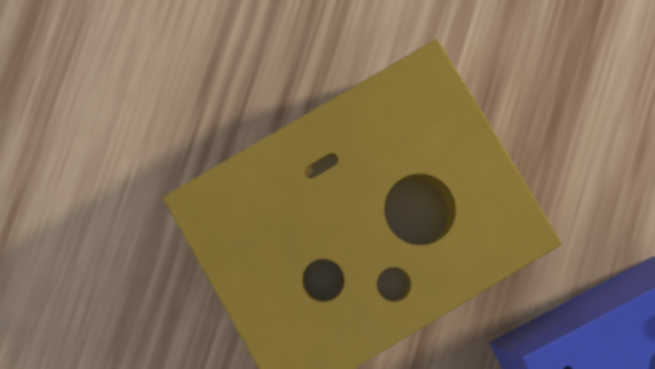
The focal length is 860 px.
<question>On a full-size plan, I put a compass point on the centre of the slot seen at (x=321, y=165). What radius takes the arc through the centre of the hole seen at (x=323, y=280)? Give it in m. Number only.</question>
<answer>0.037</answer>
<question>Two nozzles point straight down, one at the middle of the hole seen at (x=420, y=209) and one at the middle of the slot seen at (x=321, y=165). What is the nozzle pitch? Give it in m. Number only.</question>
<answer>0.035</answer>
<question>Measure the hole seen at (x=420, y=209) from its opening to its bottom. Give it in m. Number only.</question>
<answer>0.020</answer>
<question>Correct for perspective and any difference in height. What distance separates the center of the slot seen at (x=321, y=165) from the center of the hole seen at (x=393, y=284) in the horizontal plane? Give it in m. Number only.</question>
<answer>0.045</answer>
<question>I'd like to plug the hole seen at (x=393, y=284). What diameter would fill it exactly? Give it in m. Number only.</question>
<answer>0.011</answer>
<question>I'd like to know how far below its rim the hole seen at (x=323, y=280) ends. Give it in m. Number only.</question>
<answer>0.019</answer>
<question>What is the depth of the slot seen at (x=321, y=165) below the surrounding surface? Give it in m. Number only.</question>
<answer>0.005</answer>
